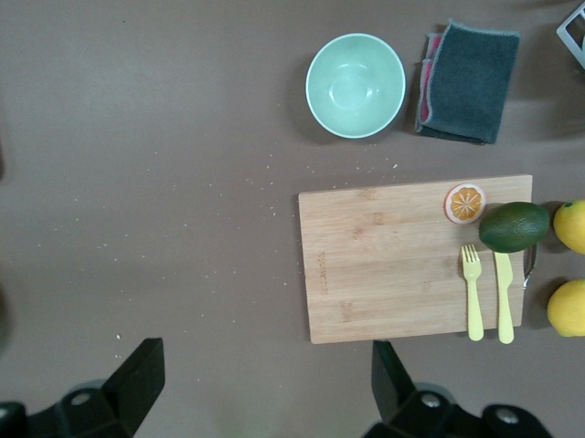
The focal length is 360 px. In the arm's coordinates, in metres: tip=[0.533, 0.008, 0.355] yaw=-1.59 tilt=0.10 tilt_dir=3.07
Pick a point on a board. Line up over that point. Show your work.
Board: at (401, 260)
Going straight down, the gripper lands at: (286, 209)
Offset right in the image ~ 0.168 m
Offset up in the image ~ -0.075 m
Image right, in the arm's axes = (cos(yaw), sin(yaw)) = (cos(-1.59), sin(-1.59)) = (-0.019, -1.000)
Image up, in the arm's axes = (-sin(yaw), cos(yaw)) = (1.000, -0.019)
Move = offset right * image right + offset up * image up = 0.168 * (-0.019, -1.000) + (-0.075) * (1.000, -0.019) = (-0.078, -0.167) m
Goal = tip + move = (0.533, 0.008) + (-0.078, -0.167) = (0.455, -0.159) m
Distance to move = sqrt((-0.078)**2 + (-0.167)**2) = 0.184 m
Lined up before the move (within 0.02 m)? 0.184 >= 0.02, so no
